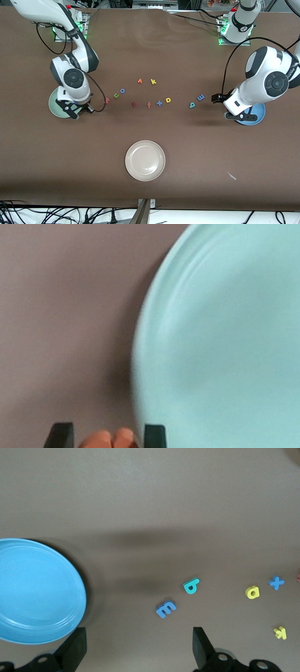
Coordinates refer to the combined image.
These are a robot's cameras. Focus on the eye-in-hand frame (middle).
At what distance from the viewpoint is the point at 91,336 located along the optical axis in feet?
0.770

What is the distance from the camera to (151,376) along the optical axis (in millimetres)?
222

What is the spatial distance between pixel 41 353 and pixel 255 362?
0.114 m

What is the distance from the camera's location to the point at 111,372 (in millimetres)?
239

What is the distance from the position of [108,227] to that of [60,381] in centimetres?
8.3

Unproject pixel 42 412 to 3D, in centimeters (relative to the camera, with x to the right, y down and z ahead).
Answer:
(-5.5, 3.9, 23.4)

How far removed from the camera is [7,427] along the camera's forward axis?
231mm

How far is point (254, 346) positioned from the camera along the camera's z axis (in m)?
0.248

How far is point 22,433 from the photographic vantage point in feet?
0.766

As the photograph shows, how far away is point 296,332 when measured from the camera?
0.253 metres

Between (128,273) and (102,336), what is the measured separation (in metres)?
0.035

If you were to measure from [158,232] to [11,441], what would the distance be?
5.19 inches

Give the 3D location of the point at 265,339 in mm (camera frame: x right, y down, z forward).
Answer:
(63, 1, 249)

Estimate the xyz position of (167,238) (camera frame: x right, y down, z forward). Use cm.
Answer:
(1.0, -5.2, 23.7)

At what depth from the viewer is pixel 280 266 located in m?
0.246

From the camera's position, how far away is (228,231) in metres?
0.233
